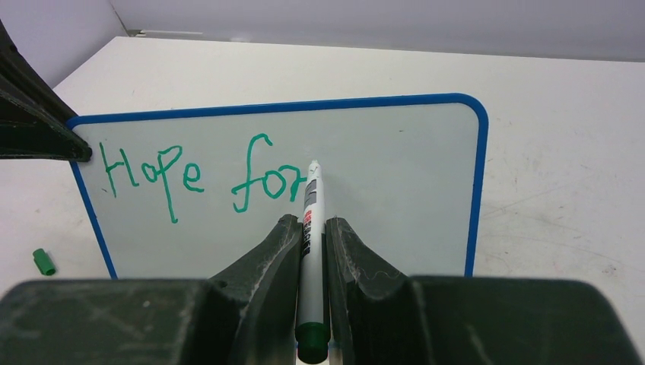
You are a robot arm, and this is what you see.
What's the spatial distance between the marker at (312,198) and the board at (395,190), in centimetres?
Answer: 7.6 cm.
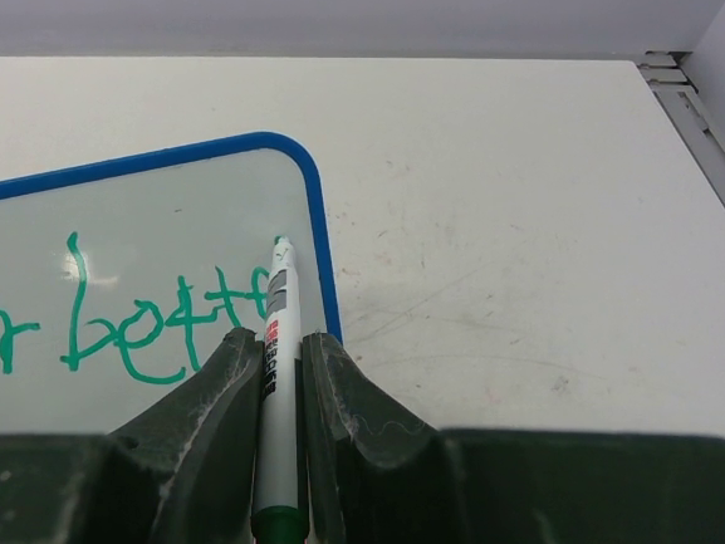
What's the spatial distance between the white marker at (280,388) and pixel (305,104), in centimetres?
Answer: 44.6 cm.
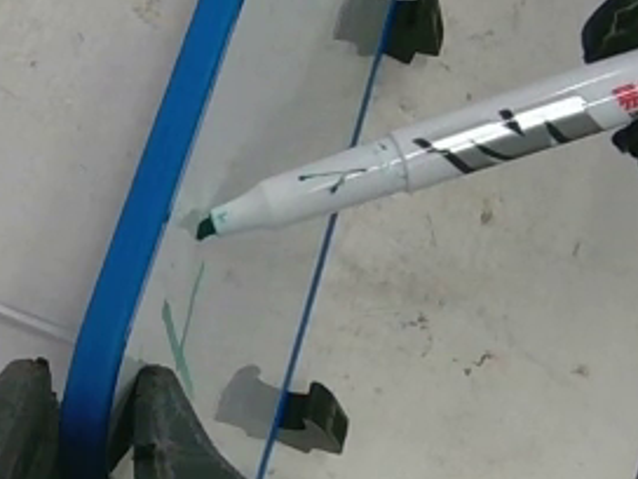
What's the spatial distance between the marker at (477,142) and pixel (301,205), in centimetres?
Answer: 2.7 cm.
